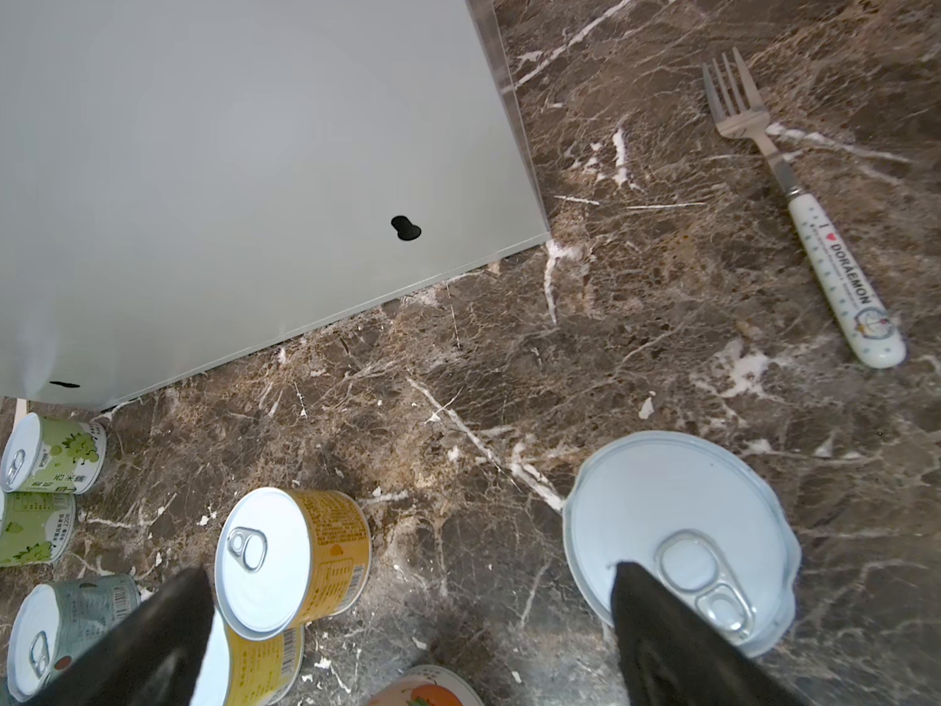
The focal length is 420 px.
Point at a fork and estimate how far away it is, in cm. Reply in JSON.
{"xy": [801, 201], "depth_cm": 20.1}
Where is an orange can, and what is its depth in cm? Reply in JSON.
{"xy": [428, 696], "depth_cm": 20.6}
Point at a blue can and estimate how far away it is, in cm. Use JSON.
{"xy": [75, 619], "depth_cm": 32.7}
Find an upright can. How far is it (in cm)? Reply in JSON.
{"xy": [678, 541], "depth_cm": 15.2}
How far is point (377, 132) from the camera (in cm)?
18.7
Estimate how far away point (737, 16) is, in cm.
25.5
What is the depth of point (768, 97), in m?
0.234
